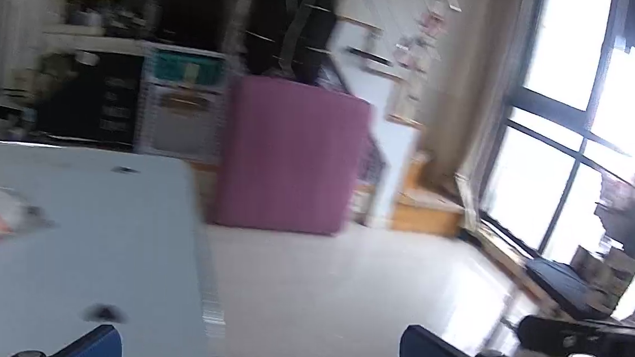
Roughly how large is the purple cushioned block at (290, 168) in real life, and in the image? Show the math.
Real size ≈ 73.6 cm
Edge pixels: (280, 229), (305, 85)
Apparent size = √((305 − 280)² + (229 − 85)²) = 146 px
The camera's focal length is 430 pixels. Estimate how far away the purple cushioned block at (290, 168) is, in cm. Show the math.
Distance = focal length × real size ÷ apparent size = 430 × 73.6 ÷ 146 = 216.8 cm
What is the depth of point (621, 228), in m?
1.143
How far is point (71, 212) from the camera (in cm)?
44.7
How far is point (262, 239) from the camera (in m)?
2.093
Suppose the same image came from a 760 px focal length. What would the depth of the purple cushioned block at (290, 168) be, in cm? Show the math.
Distance = focal length × real size ÷ apparent size = 760 × 73.6 ÷ 146 = 383.1 cm
